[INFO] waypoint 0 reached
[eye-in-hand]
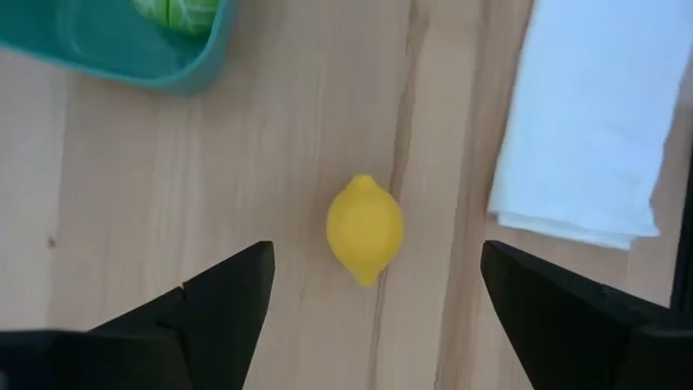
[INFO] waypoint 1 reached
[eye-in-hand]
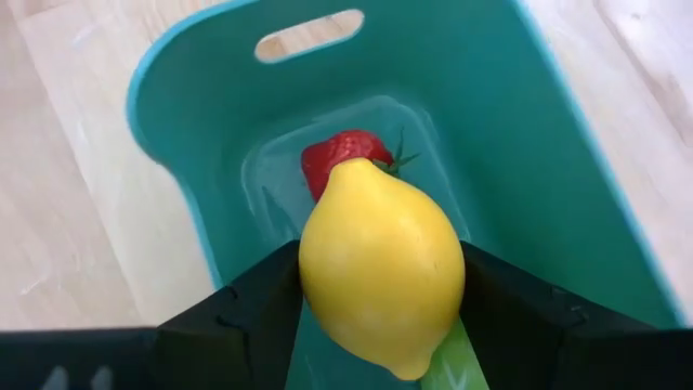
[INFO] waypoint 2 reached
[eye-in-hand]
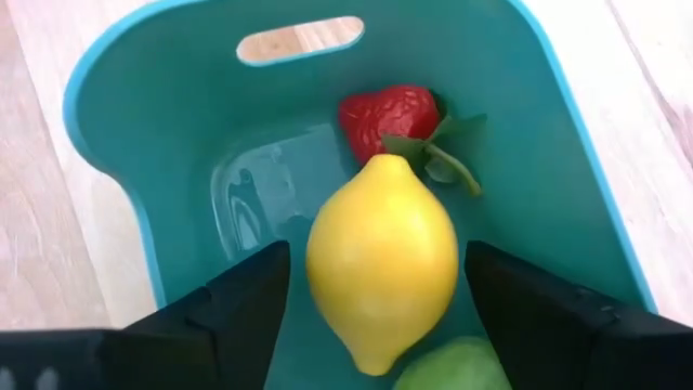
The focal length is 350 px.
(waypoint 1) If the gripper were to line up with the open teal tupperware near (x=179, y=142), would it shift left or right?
left

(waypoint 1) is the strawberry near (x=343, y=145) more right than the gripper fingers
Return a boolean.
false

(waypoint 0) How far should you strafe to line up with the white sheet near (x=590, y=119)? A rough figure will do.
right: 6 inches

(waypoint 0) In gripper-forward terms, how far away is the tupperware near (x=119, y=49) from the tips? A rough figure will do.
~4 inches

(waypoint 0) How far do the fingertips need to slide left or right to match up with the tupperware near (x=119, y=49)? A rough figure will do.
left: 5 inches

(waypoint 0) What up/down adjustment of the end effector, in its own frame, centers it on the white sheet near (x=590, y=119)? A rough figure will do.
up: 1 inch

